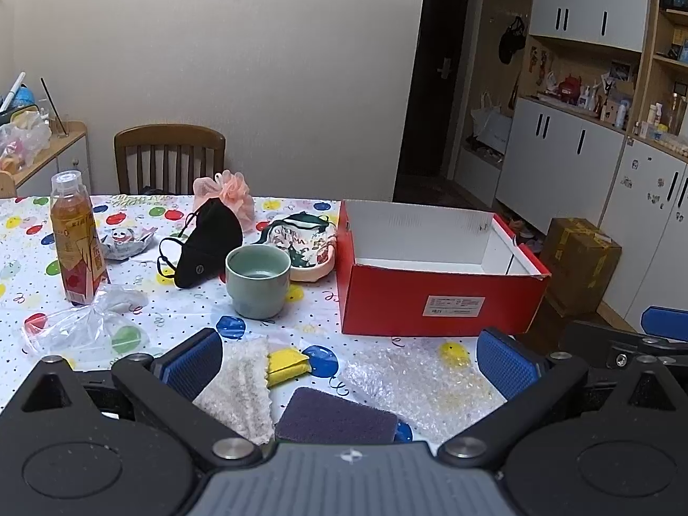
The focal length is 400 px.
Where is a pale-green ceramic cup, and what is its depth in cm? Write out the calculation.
Pixel: (255, 262)
Opposite edges: (226, 281), (289, 281)
Apparent size = 289 - 226 = 63 px
Physical size ≈ 8.2 cm
Depth = focal length · physical size / apparent size = 400 · 8.2 / 63 = 52.1 cm
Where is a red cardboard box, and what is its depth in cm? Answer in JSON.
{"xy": [417, 289], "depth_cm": 48.2}
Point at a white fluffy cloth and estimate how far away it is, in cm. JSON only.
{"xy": [237, 398], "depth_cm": 38.7}
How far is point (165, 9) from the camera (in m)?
1.139
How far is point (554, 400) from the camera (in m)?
0.071
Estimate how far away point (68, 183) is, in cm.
41.4
